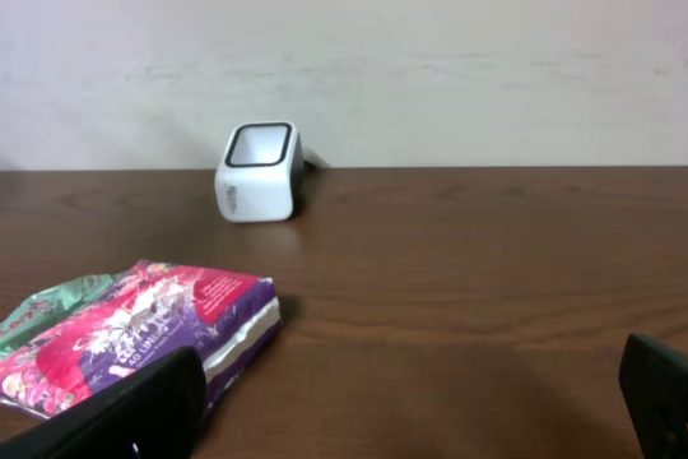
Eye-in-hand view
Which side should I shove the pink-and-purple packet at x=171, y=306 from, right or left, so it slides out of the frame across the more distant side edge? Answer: Left
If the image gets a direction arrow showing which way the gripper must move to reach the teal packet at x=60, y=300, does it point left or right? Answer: Left
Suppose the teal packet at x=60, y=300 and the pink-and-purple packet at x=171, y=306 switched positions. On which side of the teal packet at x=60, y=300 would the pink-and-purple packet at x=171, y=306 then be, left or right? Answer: Left
